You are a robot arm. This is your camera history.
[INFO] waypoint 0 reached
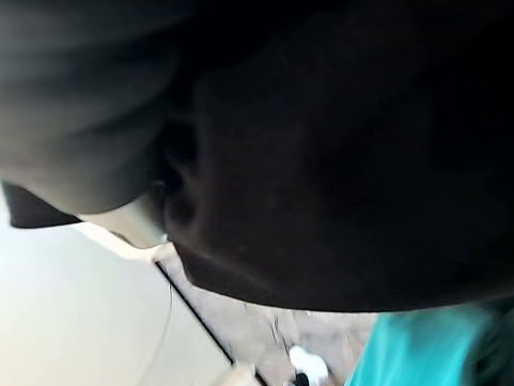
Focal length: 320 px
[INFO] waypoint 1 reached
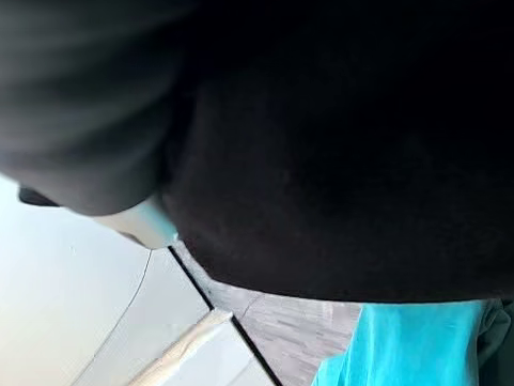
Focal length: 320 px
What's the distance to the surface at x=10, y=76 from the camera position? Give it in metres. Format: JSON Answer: {"estimate_m": 0.071}
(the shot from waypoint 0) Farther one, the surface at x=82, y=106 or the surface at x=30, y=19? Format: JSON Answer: {"estimate": "surface at x=82, y=106"}
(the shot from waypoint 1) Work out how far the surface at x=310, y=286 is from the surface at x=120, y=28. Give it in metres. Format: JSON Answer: {"estimate_m": 0.083}
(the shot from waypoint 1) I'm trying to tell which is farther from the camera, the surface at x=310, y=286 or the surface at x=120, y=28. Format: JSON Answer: {"estimate": "surface at x=310, y=286"}
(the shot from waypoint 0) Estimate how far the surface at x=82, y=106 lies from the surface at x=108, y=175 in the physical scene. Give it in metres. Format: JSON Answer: {"estimate_m": 0.025}
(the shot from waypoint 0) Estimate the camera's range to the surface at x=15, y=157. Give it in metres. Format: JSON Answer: {"estimate_m": 0.083}
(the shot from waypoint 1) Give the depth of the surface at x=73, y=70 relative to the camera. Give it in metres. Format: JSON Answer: {"estimate_m": 0.074}
